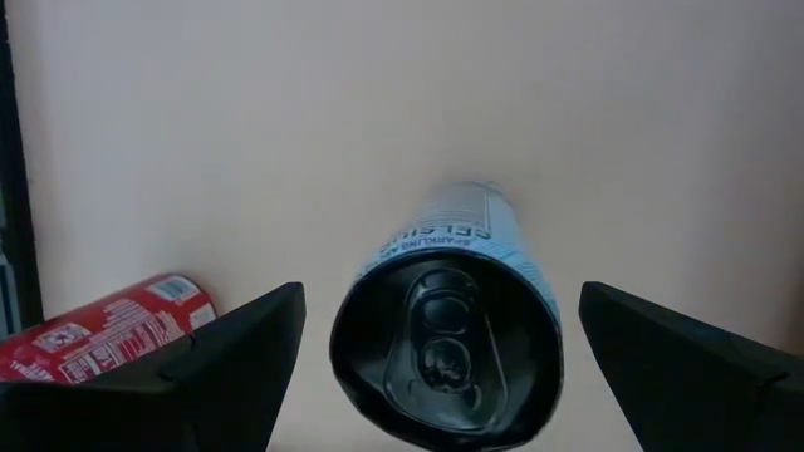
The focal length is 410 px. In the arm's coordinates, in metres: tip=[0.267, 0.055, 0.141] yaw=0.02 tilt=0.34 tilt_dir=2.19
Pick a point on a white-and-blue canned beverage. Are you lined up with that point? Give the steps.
White-and-blue canned beverage: at (447, 345)
Going straight down, the gripper lands at: (443, 301)
Offset right in the image ≈ 0.003 m
Offset up in the image ≈ -0.006 m
Image right, in the arm's axes = (cos(yaw), sin(yaw)) = (cos(0.02), sin(0.02)) = (1.000, 0.020)
Image up, in the arm's axes = (-sin(yaw), cos(yaw)) = (-0.020, 1.000)
Move = offset right × image right + offset up × image up = 0.003 × (1.000, 0.020) + (-0.006) × (-0.020, 1.000) = (0.003, -0.006) m
New position = tip + move = (0.267, 0.055) + (0.003, -0.006) = (0.270, 0.049) m
Length of the move = √(0.003² + (-0.006)²) = 0.007 m
Lined up (within 0.02 m)? 0.007 < 0.02, so yes
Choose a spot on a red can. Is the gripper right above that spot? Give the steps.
Red can: at (102, 333)
Going straight down, the gripper lands at: (443, 301)
Offset right in the image ≈ -0.185 m
Offset up in the image ≈ -0.041 m
Image right, in the arm's axes = (cos(yaw), sin(yaw)) = (cos(0.02), sin(0.02)) = (1.000, 0.020)
Image up, in the arm's axes = (-sin(yaw), cos(yaw)) = (-0.020, 1.000)
Move = offset right × image right + offset up × image up = -0.185 × (1.000, 0.020) + (-0.041) × (-0.020, 1.000) = (-0.184, -0.045) m
New position = tip + move = (0.267, 0.055) + (-0.184, -0.045) = (0.083, 0.010) m
Length of the move = √((-0.184)² + (-0.045)²) = 0.189 m
Lined up (within 0.02 m)? 0.189 ≥ 0.02, so no
